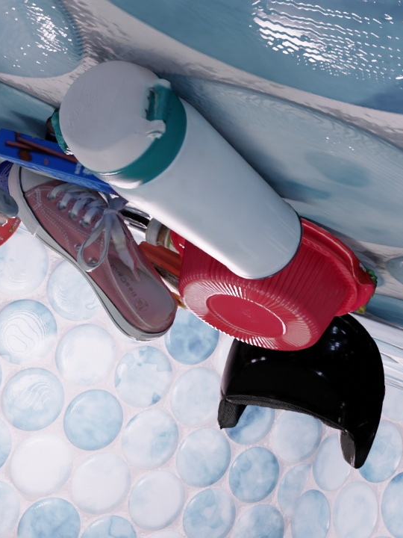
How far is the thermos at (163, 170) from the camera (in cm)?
43.4
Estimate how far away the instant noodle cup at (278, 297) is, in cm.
63.0
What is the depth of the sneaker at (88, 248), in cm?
68.3
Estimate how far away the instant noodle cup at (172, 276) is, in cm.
89.1
